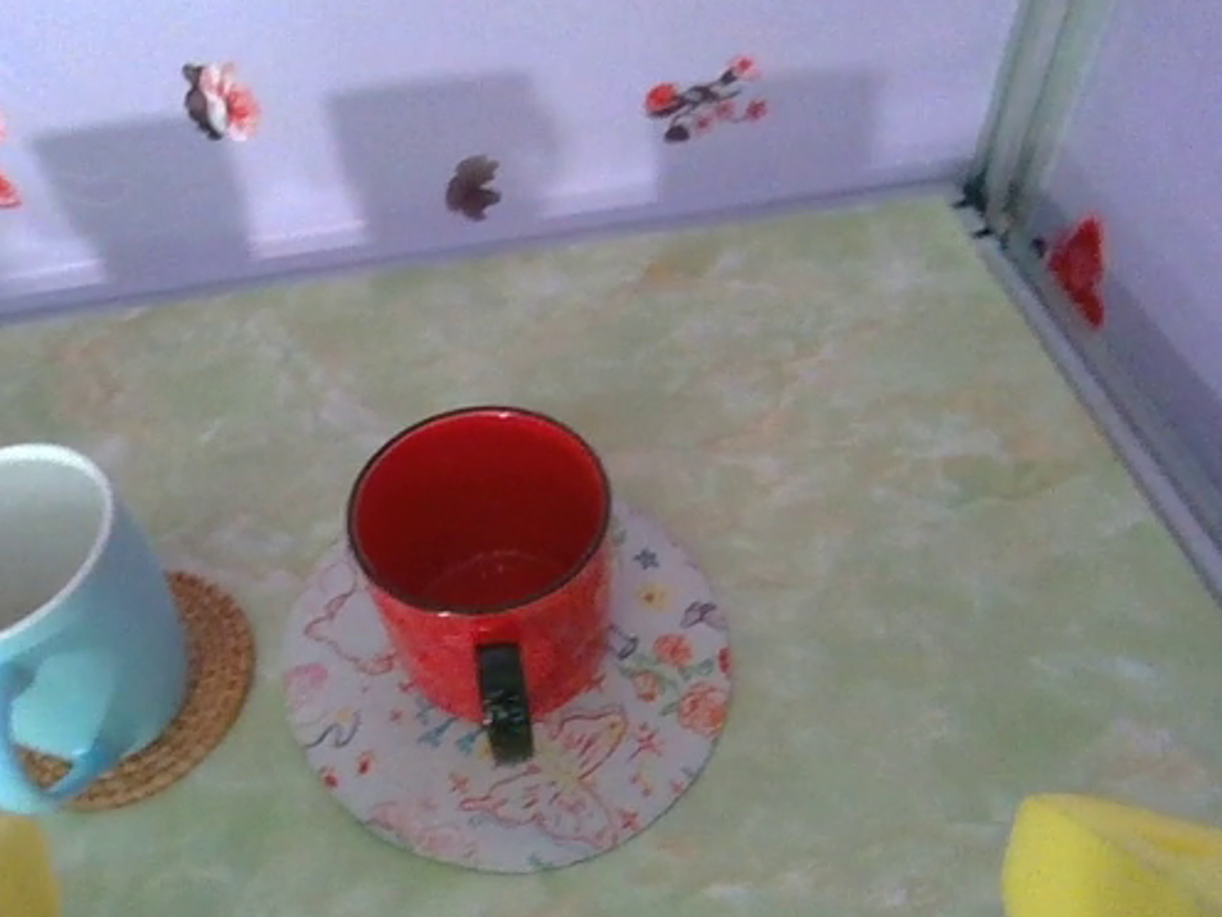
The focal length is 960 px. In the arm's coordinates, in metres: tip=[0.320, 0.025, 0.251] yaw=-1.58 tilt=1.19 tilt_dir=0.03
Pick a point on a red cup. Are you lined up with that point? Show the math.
Red cup: at (481, 536)
Where the gripper would land if lowered vertically: below the picture
Error right in the picture ≈ -0.037 m
Error up in the picture ≈ 0.211 m
Picture right, in the arm's axes = (cos(yaw), sin(yaw)) = (cos(-1.58), sin(-1.58)) = (-0.009, -1.000)
Picture up, in the arm's axes = (-sin(yaw), cos(yaw)) = (1.000, -0.009)
Move = error right × picture right + error up × picture up = -0.037 × (-0.009, -1.000) + 0.211 × (1.000, -0.009) = (0.211, 0.035) m
Target = tip + move = (0.320, 0.025) + (0.211, 0.035) = (0.531, 0.060) m
Length of the move = √(0.211² + 0.035²) = 0.214 m
Lined up (within 0.02 m)? 0.214 ≥ 0.02, so no
